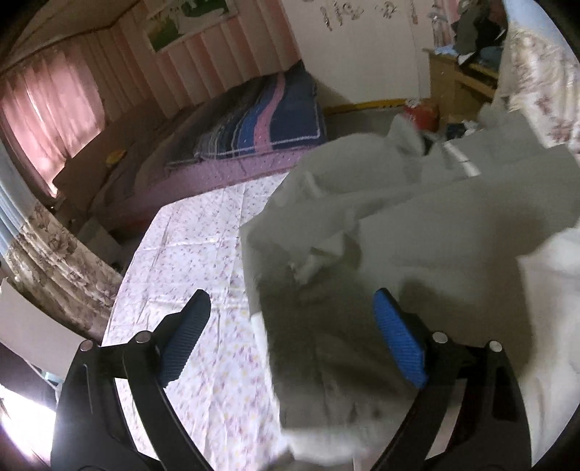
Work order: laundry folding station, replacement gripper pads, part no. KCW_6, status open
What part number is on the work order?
KCW_6

How much farther from the viewer is the spot at (105, 252) than the flowered sheet located at (189, 246)?
1212mm

distance camera the spot at (393, 351)
77mm

The spot located at (381, 236) closer than 300mm to the lens?
Yes

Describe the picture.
A black two-fingered gripper is held over a greyish garment lying on a pale floral surface, with a striped blanket on a sofa or bed in the background.

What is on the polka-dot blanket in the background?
The blanket is striped, not polka-dot, and nothing is clearly on it.

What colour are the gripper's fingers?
Black

When you look at this photo, can you tell me which of the two, the spot at (247, 51) or the spot at (435, 187), is positioned farther away from the camera that took it?
The spot at (247, 51)

